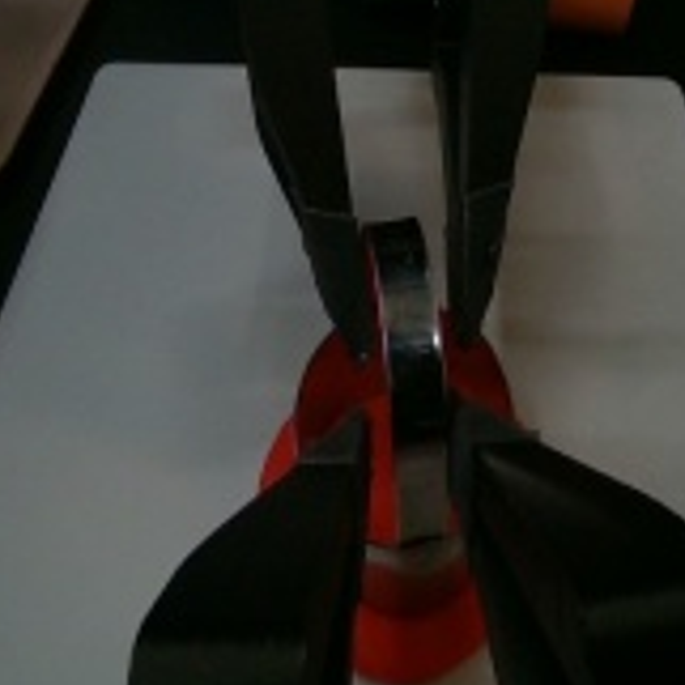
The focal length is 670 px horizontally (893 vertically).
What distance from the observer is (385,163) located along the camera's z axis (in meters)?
0.262

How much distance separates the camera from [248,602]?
7.9cm

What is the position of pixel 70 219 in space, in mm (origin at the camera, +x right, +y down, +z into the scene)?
(-103, -35, 259)

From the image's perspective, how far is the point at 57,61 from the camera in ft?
0.971

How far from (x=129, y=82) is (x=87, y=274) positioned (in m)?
0.086

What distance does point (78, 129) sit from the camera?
28.4 centimetres

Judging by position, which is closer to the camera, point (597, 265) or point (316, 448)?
point (316, 448)

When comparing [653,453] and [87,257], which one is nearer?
[653,453]

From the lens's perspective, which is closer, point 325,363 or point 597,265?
point 325,363

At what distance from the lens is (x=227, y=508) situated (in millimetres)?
196

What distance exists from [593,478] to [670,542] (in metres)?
0.019

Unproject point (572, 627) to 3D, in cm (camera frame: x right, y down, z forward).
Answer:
(2.6, 2.4, 7.4)

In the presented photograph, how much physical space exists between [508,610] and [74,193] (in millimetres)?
217

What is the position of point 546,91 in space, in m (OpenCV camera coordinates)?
(0.088, -0.081, 0.278)

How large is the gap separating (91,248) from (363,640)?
15.3 centimetres

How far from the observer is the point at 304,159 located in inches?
6.09

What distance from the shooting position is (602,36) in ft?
0.968

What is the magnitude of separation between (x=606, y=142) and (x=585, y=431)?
0.350 feet

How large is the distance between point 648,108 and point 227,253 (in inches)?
7.02

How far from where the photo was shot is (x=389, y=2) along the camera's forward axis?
12.08 inches

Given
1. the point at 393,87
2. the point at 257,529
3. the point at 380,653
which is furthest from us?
the point at 393,87

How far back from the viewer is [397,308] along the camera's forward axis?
13.4cm

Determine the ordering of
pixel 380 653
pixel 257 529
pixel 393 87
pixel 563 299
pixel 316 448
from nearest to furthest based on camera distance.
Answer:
1. pixel 257 529
2. pixel 316 448
3. pixel 380 653
4. pixel 563 299
5. pixel 393 87
